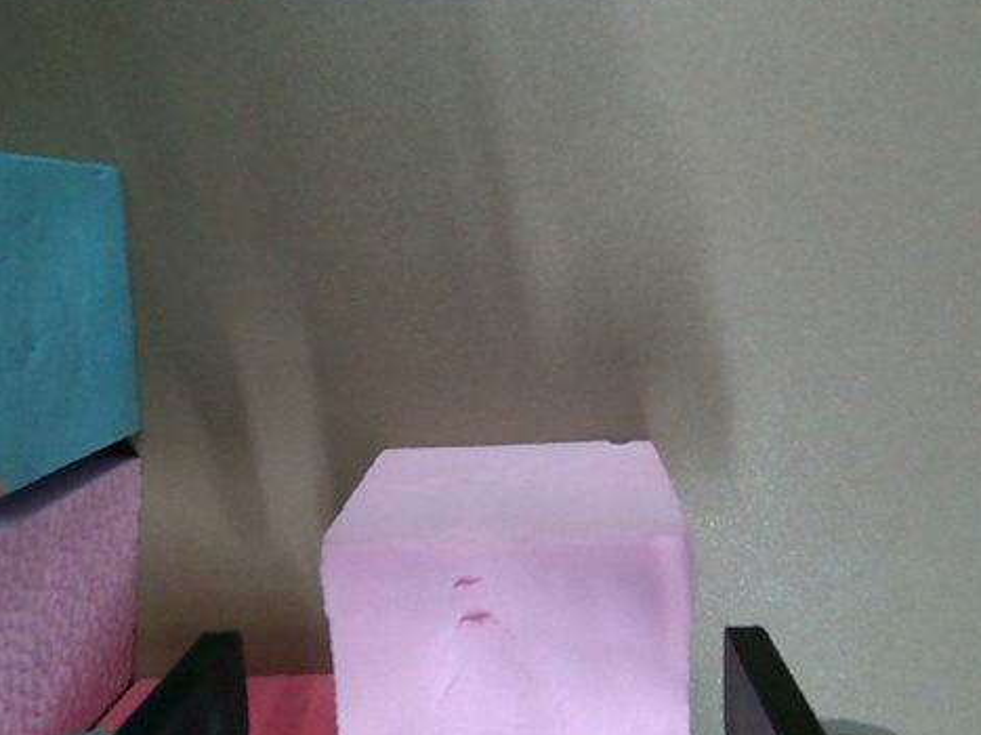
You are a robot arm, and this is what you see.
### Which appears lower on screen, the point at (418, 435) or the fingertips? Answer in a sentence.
The fingertips are lower in the photo.

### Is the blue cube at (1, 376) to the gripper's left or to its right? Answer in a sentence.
Aligning the TCP with the blue cube at (1, 376) requires a shift to the left.

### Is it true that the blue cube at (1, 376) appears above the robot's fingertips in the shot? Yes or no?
Yes.

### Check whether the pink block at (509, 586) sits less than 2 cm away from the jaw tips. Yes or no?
No

